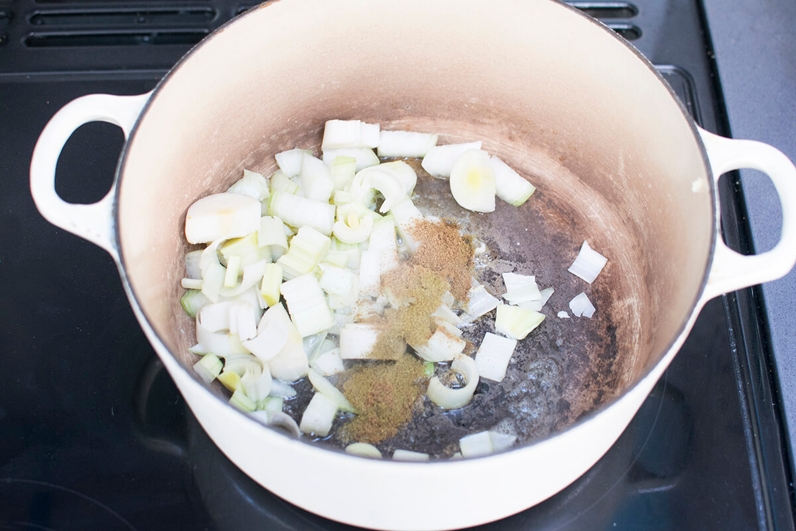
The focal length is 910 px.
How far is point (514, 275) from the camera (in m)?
0.408
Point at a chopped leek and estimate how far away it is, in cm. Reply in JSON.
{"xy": [221, 218], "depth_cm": 38.5}
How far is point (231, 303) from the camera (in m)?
0.379
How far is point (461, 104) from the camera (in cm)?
44.3
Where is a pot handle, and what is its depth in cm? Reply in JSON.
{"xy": [51, 151], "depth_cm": 31.8}
